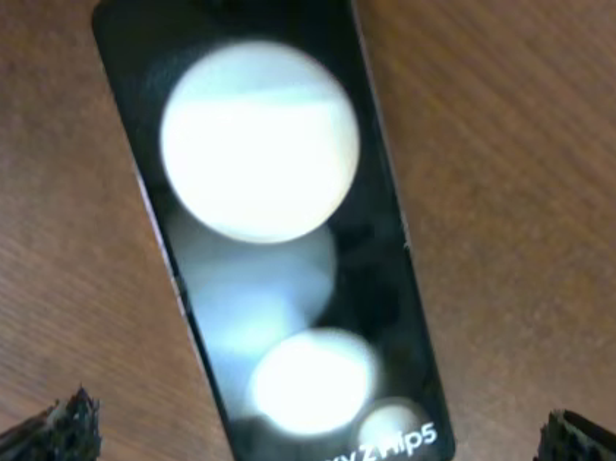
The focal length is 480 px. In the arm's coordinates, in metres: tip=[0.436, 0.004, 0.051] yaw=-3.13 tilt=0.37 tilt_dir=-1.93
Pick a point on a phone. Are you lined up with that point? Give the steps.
Phone: at (237, 73)
Going straight down, the gripper lands at: (300, 347)
Offset right in the picture ~ -0.019 m
Offset up in the picture ~ 0.084 m
Picture right, in the arm's axes = (cos(yaw), sin(yaw)) = (cos(-3.13), sin(-3.13)) = (-1.000, -0.012)
Picture up, in the arm's axes = (-sin(yaw), cos(yaw)) = (0.012, -1.000)
Move = offset right * picture right + offset up * picture up = -0.019 * (-1.000, -0.012) + 0.084 * (0.012, -1.000) = (0.020, -0.084) m
New position = tip + move = (0.436, 0.004) + (0.020, -0.084) = (0.456, -0.080) m
Distance to move = sqrt(0.020**2 + (-0.084)**2) = 0.086 m
Lined up (within 0.02 m)? 0.086 >= 0.02, so no
